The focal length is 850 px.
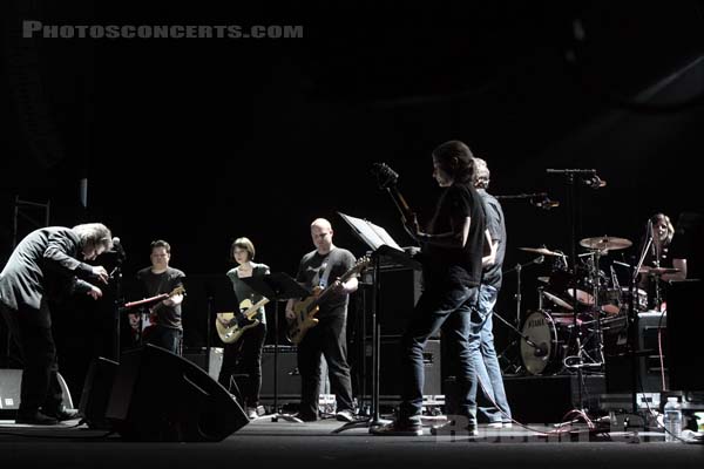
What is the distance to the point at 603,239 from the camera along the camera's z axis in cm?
872

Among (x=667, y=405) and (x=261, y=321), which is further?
(x=261, y=321)

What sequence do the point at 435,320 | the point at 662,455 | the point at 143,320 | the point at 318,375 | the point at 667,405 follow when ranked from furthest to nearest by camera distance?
1. the point at 143,320
2. the point at 318,375
3. the point at 667,405
4. the point at 435,320
5. the point at 662,455

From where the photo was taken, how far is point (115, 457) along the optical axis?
324cm

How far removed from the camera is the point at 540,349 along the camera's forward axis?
9.30 metres

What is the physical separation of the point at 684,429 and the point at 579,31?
281 cm

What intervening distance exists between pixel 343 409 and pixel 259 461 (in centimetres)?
341

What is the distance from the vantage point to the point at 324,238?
671cm

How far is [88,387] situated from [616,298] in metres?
5.66

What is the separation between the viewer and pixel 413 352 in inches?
180

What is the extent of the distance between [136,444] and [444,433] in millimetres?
1665

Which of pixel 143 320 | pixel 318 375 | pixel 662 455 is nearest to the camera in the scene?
pixel 662 455

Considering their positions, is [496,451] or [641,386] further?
[641,386]

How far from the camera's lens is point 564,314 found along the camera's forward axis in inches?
370

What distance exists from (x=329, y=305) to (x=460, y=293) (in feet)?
6.86

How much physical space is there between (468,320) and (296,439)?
115 cm

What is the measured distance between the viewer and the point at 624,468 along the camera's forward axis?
2.96 metres

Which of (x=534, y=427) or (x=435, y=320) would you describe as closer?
(x=435, y=320)

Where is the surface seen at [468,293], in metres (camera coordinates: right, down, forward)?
(0.64, 0.33, 4.64)

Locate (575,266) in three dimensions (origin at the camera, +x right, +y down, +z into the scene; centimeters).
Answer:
(225, 32, 852)

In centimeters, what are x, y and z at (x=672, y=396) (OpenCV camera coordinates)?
(228, 116, 602)

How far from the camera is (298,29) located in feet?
30.1

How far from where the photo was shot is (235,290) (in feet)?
25.0
